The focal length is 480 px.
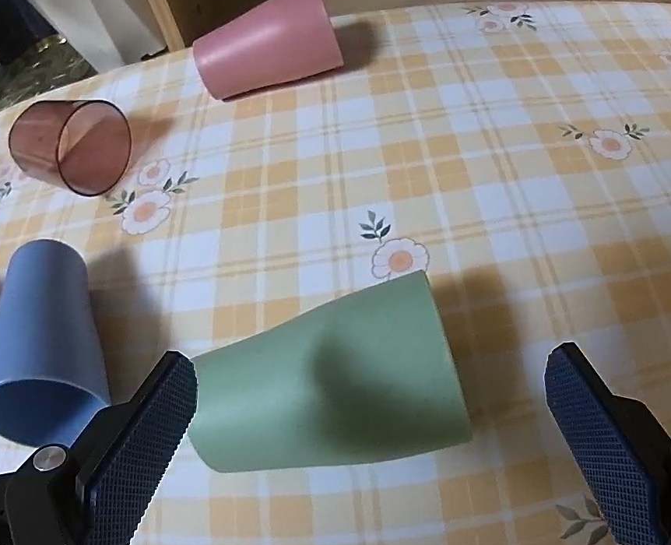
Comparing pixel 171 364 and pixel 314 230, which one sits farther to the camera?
pixel 314 230

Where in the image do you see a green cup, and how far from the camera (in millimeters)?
(335,383), 160 millimeters

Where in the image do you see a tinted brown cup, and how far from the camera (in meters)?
(72, 145), 0.289 meters

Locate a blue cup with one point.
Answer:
(43,345)

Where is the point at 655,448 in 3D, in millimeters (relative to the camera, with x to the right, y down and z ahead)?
(57, 34, 69)

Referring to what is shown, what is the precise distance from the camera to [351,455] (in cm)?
17.0

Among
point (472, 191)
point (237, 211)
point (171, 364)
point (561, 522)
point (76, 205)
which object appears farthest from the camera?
point (76, 205)

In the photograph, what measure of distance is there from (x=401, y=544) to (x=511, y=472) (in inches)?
2.21

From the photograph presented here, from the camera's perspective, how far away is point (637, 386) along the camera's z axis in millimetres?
192

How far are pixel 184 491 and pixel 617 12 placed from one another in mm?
512

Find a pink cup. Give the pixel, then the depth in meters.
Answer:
(269, 41), 0.316 meters

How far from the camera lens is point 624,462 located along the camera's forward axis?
7.1 cm

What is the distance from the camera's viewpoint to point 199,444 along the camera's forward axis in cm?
17.3

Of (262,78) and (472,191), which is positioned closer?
(472,191)

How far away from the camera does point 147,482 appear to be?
8.9 cm

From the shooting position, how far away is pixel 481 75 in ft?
1.073

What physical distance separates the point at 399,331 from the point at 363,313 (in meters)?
0.016

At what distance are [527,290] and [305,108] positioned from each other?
0.206 metres

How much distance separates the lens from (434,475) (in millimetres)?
194

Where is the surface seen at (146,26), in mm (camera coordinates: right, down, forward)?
(-204, -253, 432)

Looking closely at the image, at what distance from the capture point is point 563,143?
0.916ft
